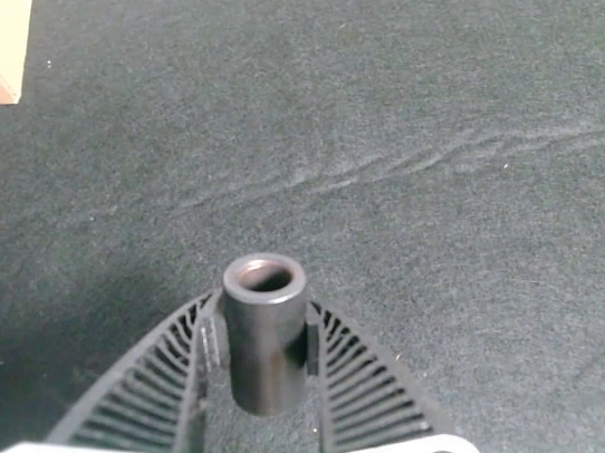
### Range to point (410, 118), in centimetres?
24.1 cm.

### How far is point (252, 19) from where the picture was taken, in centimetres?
25.4 cm.

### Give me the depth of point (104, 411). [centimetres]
8.7 cm.

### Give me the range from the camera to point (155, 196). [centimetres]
21.1 cm.

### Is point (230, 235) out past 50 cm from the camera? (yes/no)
No.

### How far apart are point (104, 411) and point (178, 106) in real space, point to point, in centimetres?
16.9 cm.

